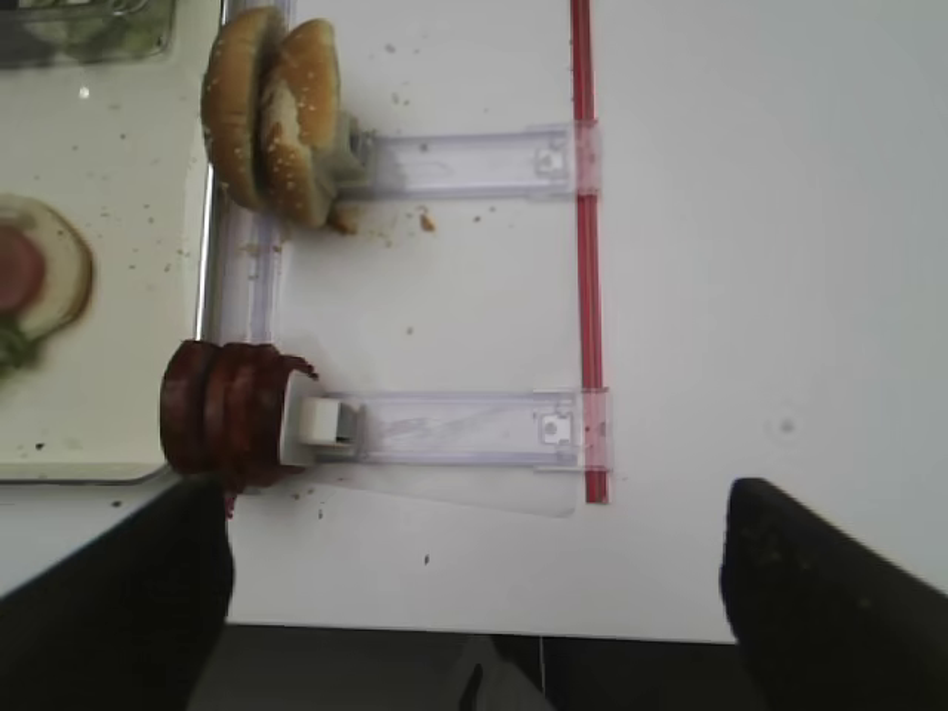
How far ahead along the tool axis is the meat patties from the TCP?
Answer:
~6.2 in
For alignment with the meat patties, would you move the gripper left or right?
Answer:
Left
